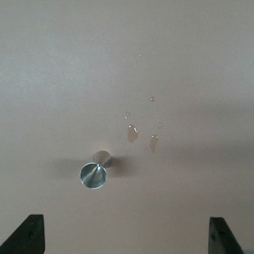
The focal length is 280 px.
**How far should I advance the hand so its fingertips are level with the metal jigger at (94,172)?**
34.0 centimetres.

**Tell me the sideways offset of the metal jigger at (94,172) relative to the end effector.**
8.0 centimetres to the left.

